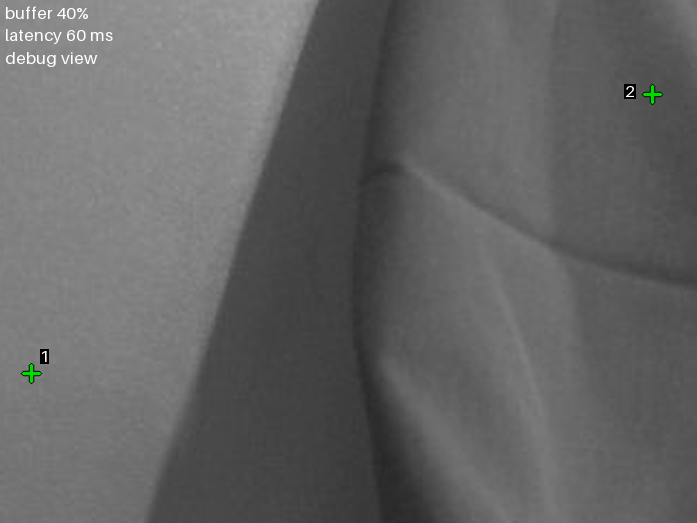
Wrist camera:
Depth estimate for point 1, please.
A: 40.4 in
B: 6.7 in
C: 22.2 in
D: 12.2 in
B: 6.7 in
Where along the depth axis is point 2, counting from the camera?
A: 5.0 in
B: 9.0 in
B: 9.0 in
